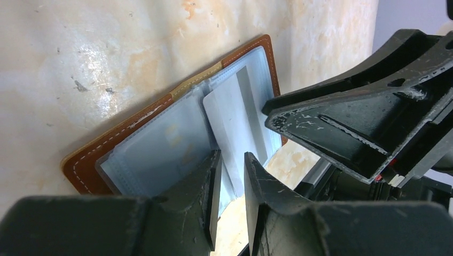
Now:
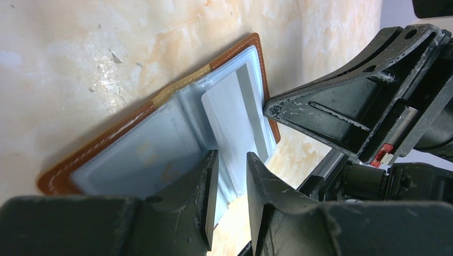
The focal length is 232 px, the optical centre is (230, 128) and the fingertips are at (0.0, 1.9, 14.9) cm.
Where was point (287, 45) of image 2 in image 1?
[278, 55]
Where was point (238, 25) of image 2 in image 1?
[225, 37]
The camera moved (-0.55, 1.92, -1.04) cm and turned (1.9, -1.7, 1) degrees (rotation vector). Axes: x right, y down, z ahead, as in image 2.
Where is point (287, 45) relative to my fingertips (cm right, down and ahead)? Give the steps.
Same point in image 1: (278, 55)
Lens distortion: small
Without the rotation = (278, 55) rotated by (-1.9, 1.7, -1) degrees = (283, 62)
Disparity in y = 62 - 45 = 17 px
Pixels from centre = 62 - 128 = -66 px
Depth = (focal length · move down - pixels from centre · move ahead) / disparity = (232 · 1.92 - (-66) · (-1.04)) / 17 = (445.44 - 68.64) / 17 = 376.8 / 17 = 22.2 cm
Right of the camera = (x - centre x) · depth / focal length = (287 - 230) · 22.2 / 232 = 5.5 cm
Down from the camera = (y - centre y) · depth / focal length = (45 - 128) · 22.2 / 232 = -7.9 cm
Offset = (right, down, depth) - fingertips = (5.5, -7.9, 22.2) - (0.0, 1.9, 14.9) = (5.5, -9.8, 7.3) cm
Between the fingers? no
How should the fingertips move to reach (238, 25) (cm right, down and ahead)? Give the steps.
Same point in image 1: (225, 37)
Lens distortion: small
Without the rotation = (225, 37) rotated by (-1.9, 1.7, -1) degrees = (230, 46)
Disparity in y = 46 - 25 = 21 px
Pixels from centre = 46 - 128 = -82 px
Depth = (focal length · move down - pixels from centre · move ahead) / disparity = (232 · 1.92 - (-82) · (-1.04)) / 21 = (445.44 - 85.28) / 21 = 360.16 / 21 = 17.2 cm
Right of the camera = (x - centre x) · depth / focal length = (238 - 230) · 17.2 / 232 = 0.6 cm
Down from the camera = (y - centre y) · depth / focal length = (25 - 128) · 17.2 / 232 = -7.6 cm
Offset = (right, down, depth) - fingertips = (0.6, -7.6, 17.2) - (0.0, 1.9, 14.9) = (0.6, -9.5, 2.3) cm
Between the fingers? no
